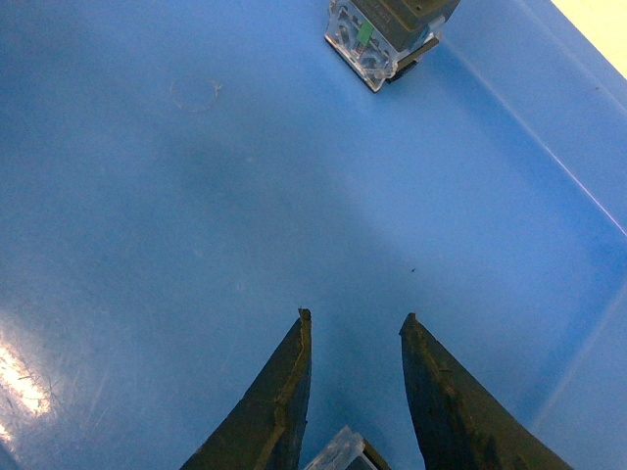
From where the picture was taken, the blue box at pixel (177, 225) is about 13 cm away.
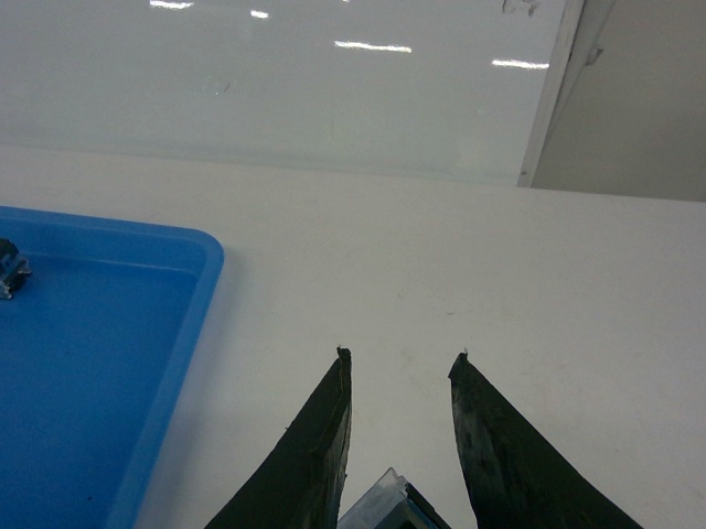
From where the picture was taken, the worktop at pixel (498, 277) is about 42 cm away.
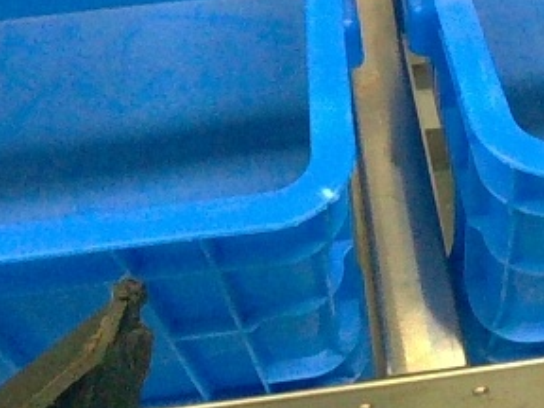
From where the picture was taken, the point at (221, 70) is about 51 cm away.
